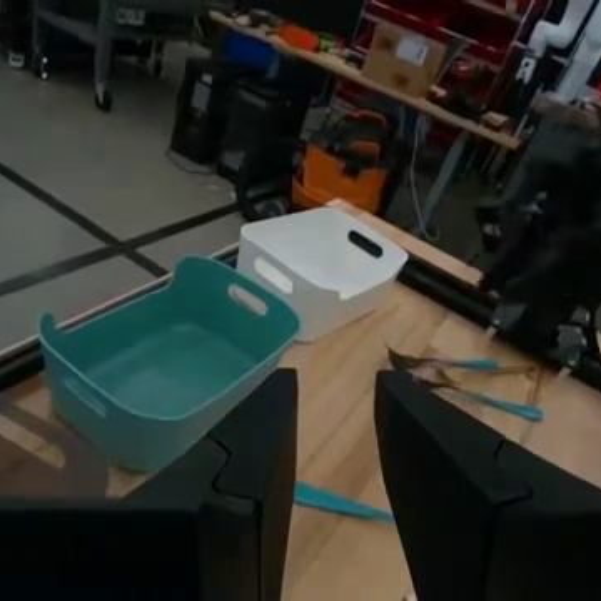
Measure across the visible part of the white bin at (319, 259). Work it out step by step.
True size ≈ 15.6 cm
Opposite edges: (284, 218), (366, 312)
Size in pixels = √((366 − 284)² + (312 − 218)²) = 125 px
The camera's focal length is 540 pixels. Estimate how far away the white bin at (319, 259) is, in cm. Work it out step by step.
Distance = focal length × true size ÷ size in pixels = 540 × 15.6 ÷ 125 = 67.4 cm
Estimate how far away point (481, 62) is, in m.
3.142
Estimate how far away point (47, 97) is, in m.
3.428
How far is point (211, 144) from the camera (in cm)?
323.5
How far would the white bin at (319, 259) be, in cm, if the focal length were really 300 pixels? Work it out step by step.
Distance = focal length × true size ÷ size in pixels = 300 × 15.6 ÷ 125 = 37.4 cm
